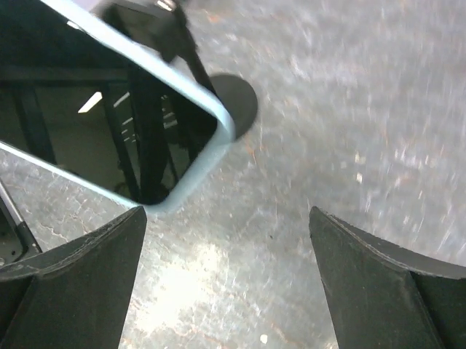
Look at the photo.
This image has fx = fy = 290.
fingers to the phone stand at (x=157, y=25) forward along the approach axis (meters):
0.144
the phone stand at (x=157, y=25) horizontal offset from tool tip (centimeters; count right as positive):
-5.3
